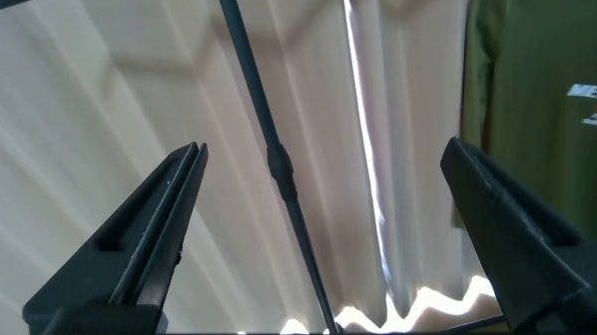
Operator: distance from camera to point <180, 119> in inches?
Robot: Approximately 23.4 in.
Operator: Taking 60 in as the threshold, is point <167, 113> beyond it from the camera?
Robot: no
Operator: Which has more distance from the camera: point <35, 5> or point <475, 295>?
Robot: My answer is point <475, 295>.
